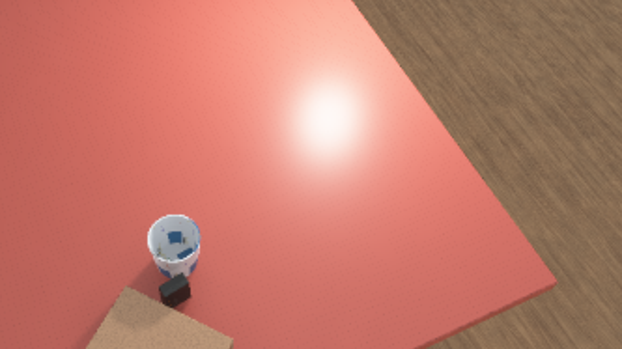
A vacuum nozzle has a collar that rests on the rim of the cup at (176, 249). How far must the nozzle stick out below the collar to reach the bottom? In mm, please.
73 millimetres
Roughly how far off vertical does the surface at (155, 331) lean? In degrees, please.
90 deg
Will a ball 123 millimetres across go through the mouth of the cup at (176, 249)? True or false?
false
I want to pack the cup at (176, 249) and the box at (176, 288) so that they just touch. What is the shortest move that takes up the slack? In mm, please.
8 millimetres
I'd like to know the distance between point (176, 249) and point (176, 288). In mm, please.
99 millimetres
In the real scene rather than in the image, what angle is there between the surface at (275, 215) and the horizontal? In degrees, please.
0 deg
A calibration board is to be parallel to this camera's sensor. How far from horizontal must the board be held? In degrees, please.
32 deg
